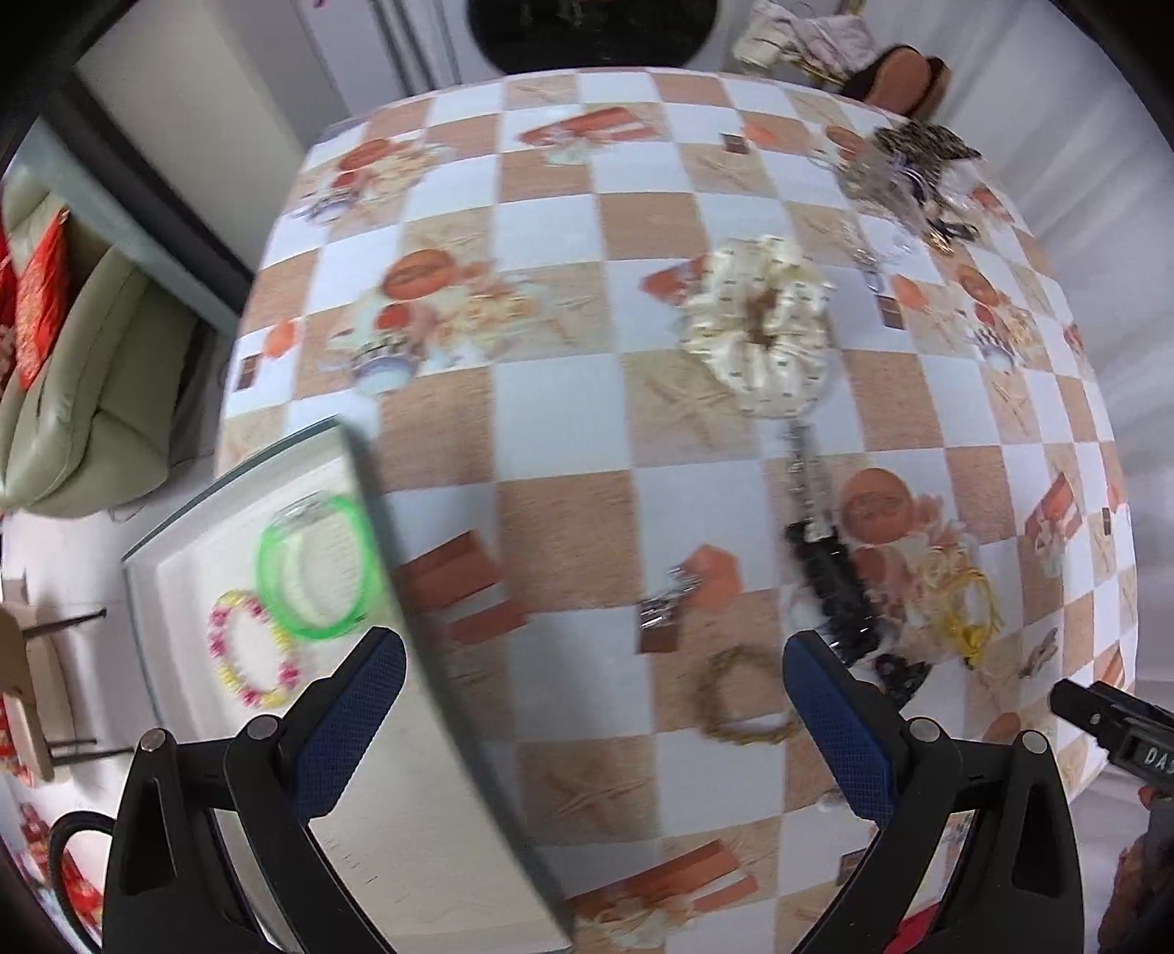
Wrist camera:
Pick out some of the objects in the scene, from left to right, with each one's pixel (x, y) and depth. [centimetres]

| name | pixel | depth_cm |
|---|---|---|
| pink beaded bracelet | [219, 616] | 19.9 |
| green bracelet | [275, 539] | 21.0 |
| brown beaded bracelet | [714, 721] | 19.8 |
| white scrunchie | [757, 320] | 20.8 |

